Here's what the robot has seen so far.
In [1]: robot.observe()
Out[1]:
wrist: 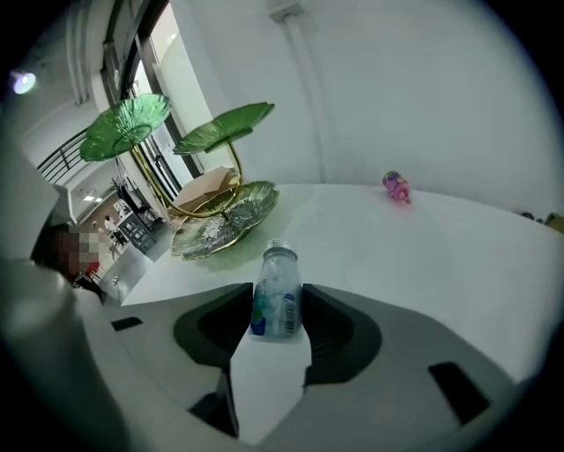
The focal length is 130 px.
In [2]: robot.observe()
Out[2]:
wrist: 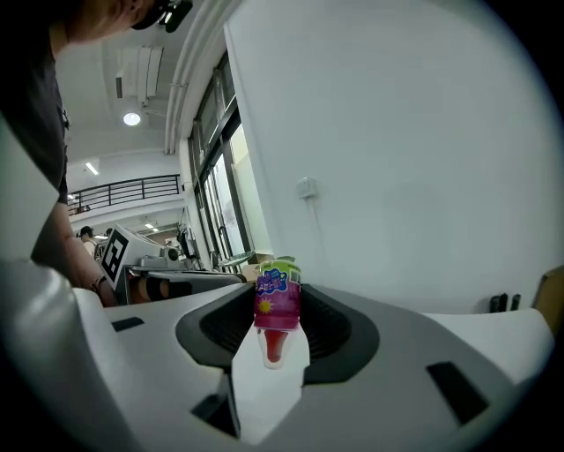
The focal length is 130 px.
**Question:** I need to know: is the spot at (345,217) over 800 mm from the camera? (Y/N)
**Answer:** N

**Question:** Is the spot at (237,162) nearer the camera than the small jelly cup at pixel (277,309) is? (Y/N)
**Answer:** N

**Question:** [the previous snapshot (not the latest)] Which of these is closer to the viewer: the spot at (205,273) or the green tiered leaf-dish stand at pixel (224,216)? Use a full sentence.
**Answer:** When the spot at (205,273) and the green tiered leaf-dish stand at pixel (224,216) are compared by distance to the camera, the closer is the spot at (205,273).

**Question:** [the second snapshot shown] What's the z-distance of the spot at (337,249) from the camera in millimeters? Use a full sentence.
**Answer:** The distance between the lens and the spot at (337,249) is 589 mm.

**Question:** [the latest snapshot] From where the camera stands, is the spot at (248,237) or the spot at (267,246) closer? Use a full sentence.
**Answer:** Between the spot at (248,237) and the spot at (267,246), the one closer to the camera is the spot at (267,246).

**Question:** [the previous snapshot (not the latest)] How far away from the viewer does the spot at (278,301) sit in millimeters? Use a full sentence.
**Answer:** The camera sees the spot at (278,301) at a depth of 82 mm.

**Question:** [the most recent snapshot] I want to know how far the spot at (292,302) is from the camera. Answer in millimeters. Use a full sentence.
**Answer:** In camera coordinates, the spot at (292,302) has a depth of 86 mm.

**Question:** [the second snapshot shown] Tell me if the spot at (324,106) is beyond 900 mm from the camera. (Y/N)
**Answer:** N

